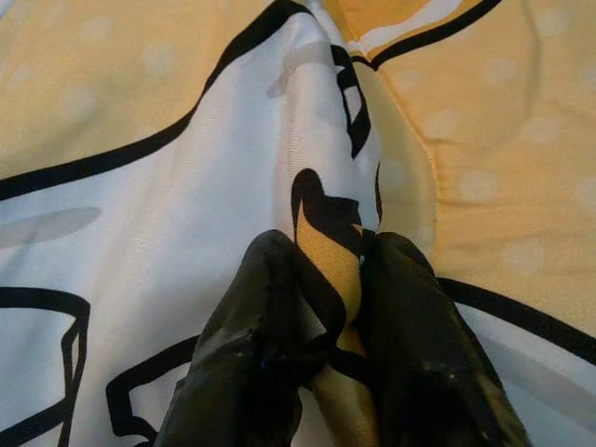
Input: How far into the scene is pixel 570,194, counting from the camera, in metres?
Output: 0.105
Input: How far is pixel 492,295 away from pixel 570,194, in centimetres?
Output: 3.8
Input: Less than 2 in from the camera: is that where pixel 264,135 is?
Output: no
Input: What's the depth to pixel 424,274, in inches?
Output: 2.9
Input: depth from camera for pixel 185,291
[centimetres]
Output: 10.0
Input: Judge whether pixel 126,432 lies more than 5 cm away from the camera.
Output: yes
